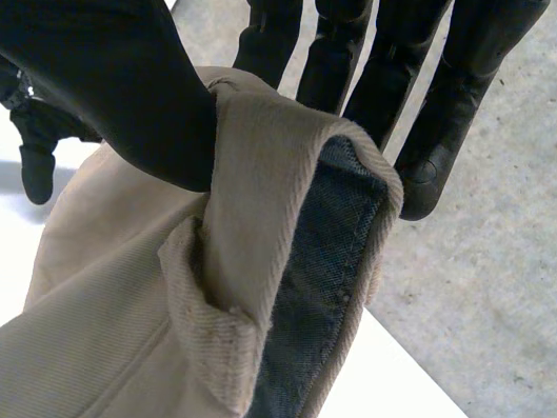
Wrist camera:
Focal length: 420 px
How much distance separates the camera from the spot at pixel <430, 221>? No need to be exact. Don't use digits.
seventy centimetres
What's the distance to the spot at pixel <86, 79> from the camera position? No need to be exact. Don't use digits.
seven centimetres
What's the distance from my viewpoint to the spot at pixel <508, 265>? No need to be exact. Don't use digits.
sixty-four centimetres
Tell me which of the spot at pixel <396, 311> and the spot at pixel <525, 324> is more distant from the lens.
the spot at pixel <396, 311>
